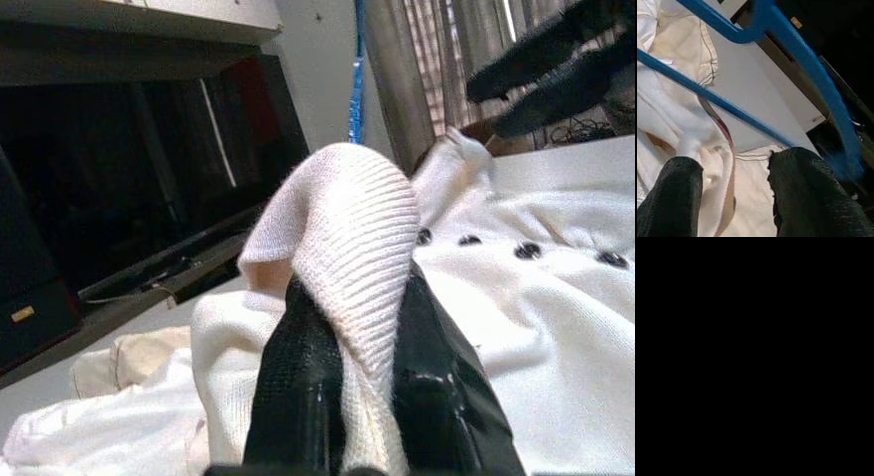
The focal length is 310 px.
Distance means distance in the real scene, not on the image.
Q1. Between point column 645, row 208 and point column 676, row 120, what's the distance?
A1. 11.1 centimeters

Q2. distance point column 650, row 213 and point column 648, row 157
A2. 10.7 centimeters

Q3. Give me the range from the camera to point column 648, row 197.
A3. 7.4 centimeters

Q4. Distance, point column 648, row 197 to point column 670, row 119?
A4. 10.4 centimeters

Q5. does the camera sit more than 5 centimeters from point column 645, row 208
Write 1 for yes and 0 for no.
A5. 1

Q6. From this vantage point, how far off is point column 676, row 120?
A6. 17.6 centimeters

